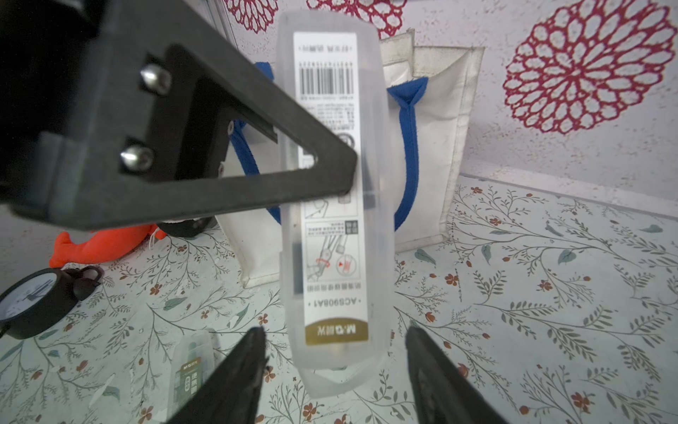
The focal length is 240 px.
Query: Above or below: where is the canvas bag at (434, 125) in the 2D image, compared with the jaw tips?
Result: In the 2D image, the canvas bag at (434, 125) is above the jaw tips.
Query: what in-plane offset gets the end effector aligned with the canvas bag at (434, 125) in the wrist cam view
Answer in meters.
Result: 0.110 metres right and 0.045 metres up to line up with the canvas bag at (434, 125).
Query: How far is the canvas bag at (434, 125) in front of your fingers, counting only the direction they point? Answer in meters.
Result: Roughly 0.220 metres.
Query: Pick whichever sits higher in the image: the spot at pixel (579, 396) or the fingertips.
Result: In the image, the fingertips appear higher than the spot at pixel (579, 396).
